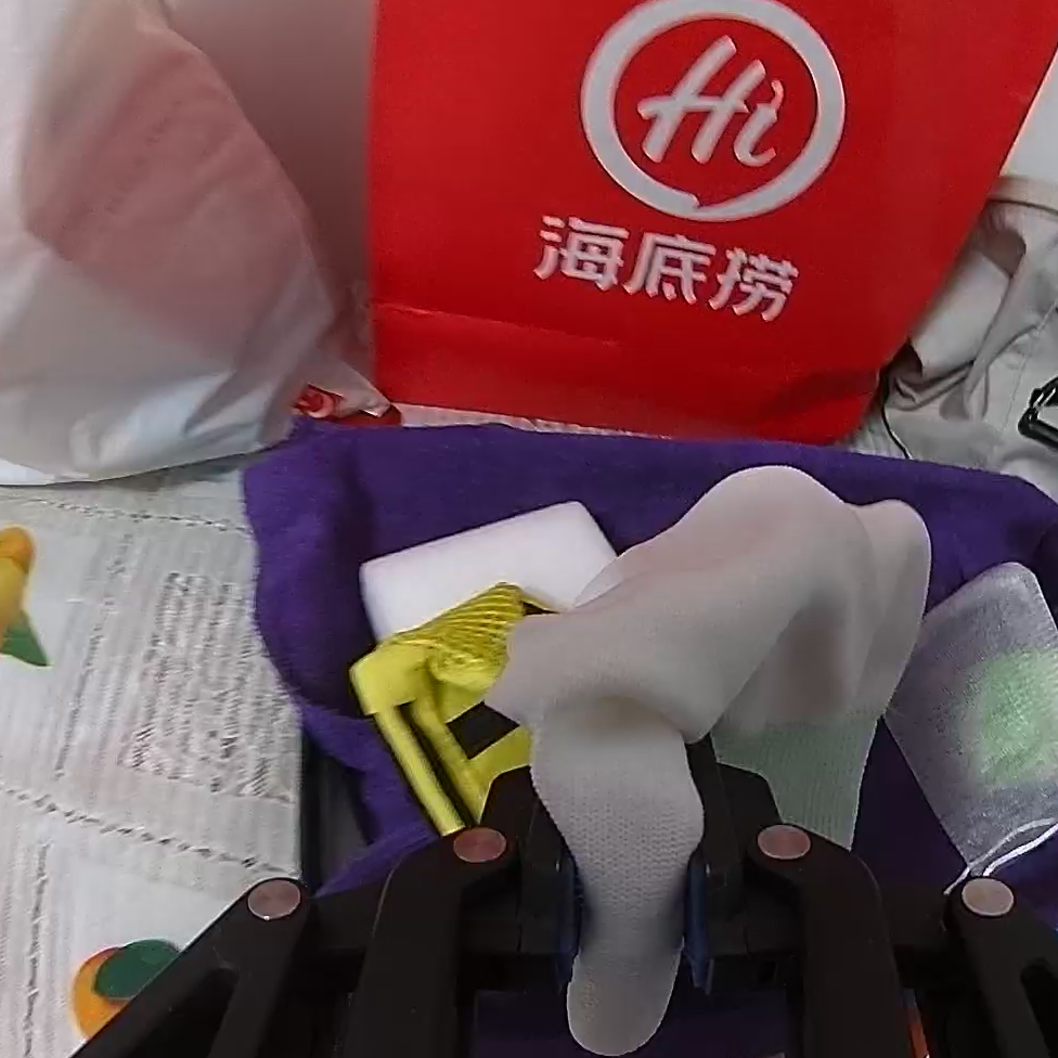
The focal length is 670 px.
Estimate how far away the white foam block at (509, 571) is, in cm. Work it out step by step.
True size ≈ 8.2 cm
Edges: (366, 612), (608, 543)
Size in pixels = sqrt((608 - 366)^2 + (612 - 543)^2) = 252 px
Distance = focal length * true size / size in pixels = 670 * 8.2 / 252 = 21.8 cm
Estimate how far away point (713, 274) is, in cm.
23.2
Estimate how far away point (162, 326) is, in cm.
17.0
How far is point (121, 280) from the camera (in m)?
0.144
